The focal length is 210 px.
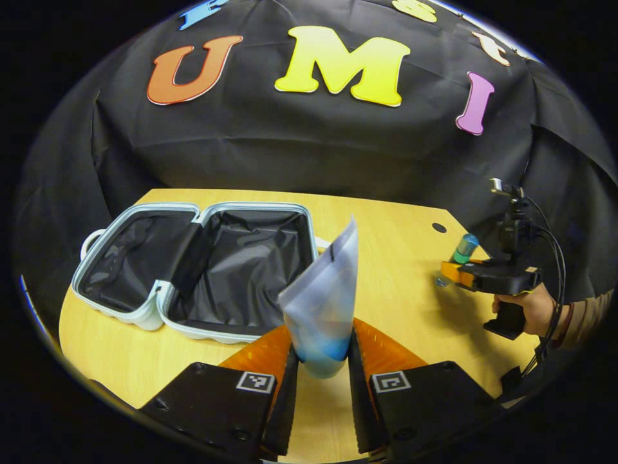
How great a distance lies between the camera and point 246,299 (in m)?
0.319

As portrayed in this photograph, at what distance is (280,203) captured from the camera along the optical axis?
0.437 meters

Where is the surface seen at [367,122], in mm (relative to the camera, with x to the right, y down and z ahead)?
(154, -346, 481)

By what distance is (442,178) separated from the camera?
1.969 feet

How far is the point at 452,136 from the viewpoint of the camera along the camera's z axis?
1.601 feet

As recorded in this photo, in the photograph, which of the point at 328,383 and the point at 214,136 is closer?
the point at 328,383

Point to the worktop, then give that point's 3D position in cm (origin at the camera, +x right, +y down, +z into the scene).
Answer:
(407, 270), at (21.5, 9.8, 40.9)

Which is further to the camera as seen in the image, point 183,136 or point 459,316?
point 183,136

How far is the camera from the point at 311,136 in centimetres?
50.9

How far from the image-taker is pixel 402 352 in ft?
0.275

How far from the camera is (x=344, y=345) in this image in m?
0.101

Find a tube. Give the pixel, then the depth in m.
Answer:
(324,303), 0.079 m

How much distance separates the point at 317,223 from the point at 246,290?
0.868 ft

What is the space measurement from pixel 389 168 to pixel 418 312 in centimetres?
47.9

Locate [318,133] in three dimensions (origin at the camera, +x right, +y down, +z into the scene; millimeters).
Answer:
(22, -304, 504)

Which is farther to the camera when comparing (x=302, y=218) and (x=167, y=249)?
(x=302, y=218)

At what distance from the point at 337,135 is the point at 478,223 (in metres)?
0.713

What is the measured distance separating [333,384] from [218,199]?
586 mm

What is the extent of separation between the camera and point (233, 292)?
32.3 cm
